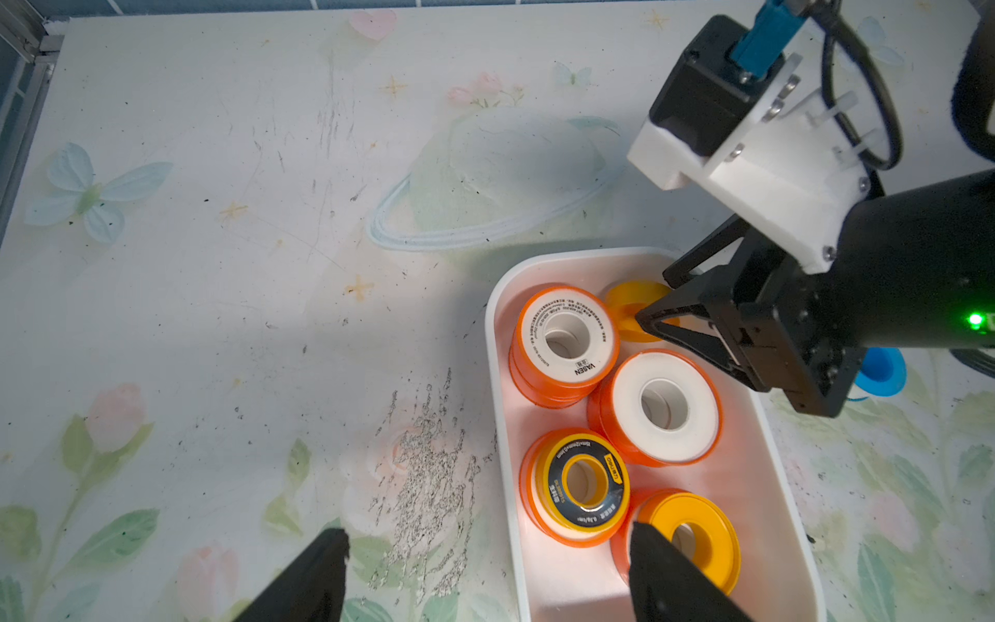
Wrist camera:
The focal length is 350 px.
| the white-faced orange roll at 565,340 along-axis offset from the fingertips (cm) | 16.4 |
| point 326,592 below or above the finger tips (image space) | below |
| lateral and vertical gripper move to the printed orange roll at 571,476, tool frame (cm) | 5.6 to the right, then 9.6 down |
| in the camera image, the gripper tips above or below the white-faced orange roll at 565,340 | below |
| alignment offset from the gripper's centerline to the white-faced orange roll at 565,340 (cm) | 5.8 to the right, then 3.4 down |
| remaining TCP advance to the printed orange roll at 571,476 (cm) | 10.3 |
